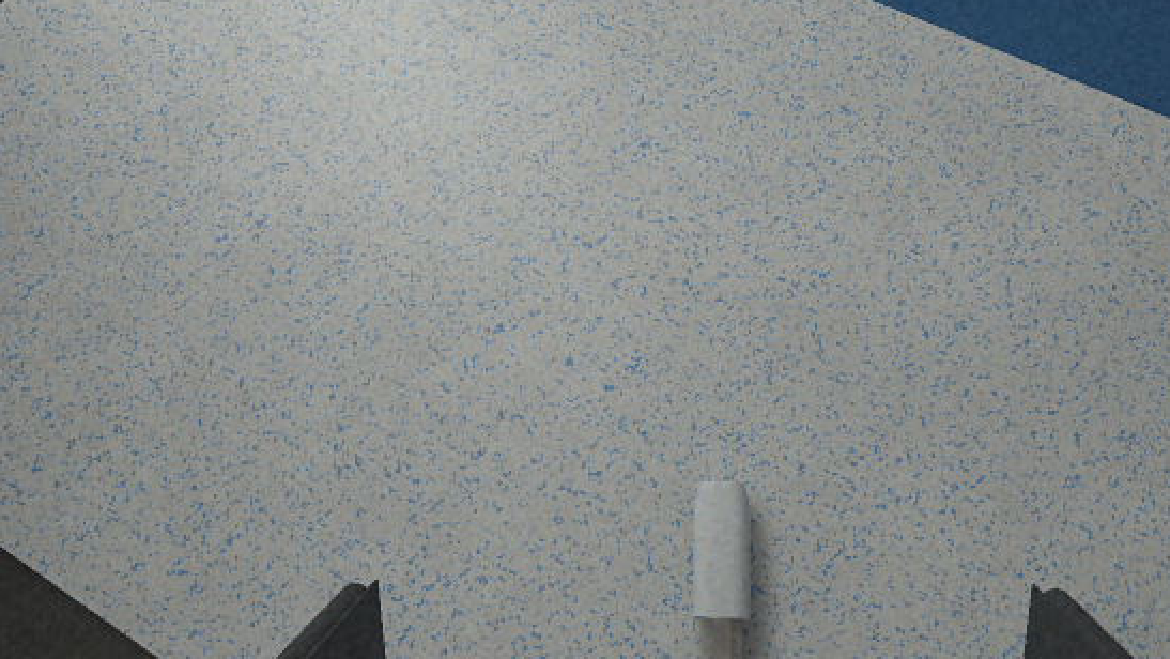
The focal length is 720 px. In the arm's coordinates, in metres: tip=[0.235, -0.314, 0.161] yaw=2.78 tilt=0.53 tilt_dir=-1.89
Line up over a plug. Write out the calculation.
Plug: at (721, 576)
Spot straight below the gripper: (703, 627)
Offset right in the image ≈ 0.005 m
Offset up in the image ≈ 0.013 m
Image right, in the arm's axes = (cos(yaw), sin(yaw)) = (cos(2.78), sin(2.78)) = (-0.935, 0.354)
Image up, in the arm's axes = (-sin(yaw), cos(yaw)) = (-0.354, -0.935)
Move = offset right × image right + offset up × image up = 0.005 × (-0.935, 0.354) + 0.013 × (-0.354, -0.935) = (-0.009, -0.010) m
New position = tip + move = (0.235, -0.314) + (-0.009, -0.010) = (0.226, -0.324) m
Length of the move = √((-0.009)² + (-0.010)²) = 0.013 m
Lined up before moving (within 0.02 m)? 0.013 < 0.02, so yes
